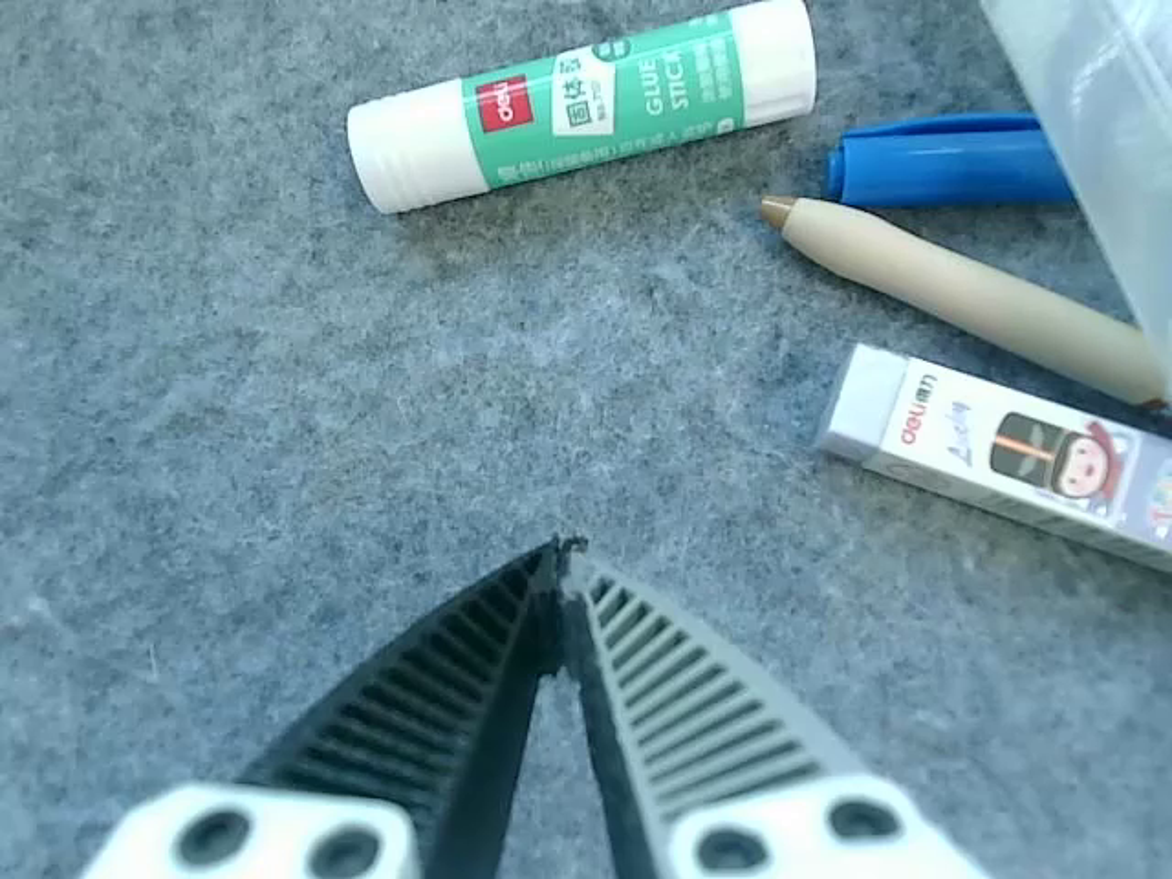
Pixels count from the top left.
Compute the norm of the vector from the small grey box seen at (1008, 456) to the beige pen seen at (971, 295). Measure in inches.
Around 1.2 inches.

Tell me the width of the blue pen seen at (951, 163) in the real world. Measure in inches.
Around 0.6 inches.

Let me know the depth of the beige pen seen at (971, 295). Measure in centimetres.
Around 14.2 centimetres.

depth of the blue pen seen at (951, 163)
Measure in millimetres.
Around 146 millimetres.

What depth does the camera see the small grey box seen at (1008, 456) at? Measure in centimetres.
Around 13.2 centimetres.

